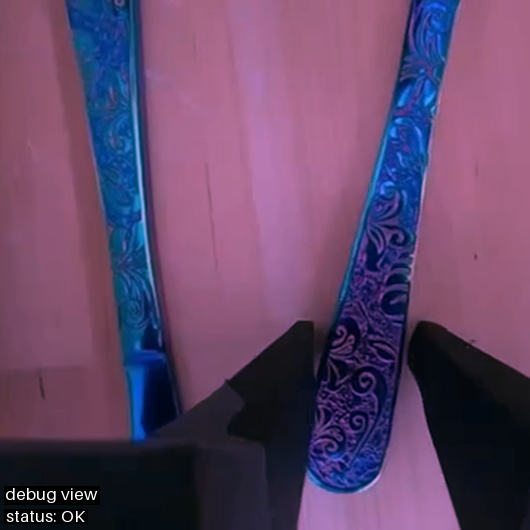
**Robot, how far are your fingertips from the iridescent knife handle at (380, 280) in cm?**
1.9 cm

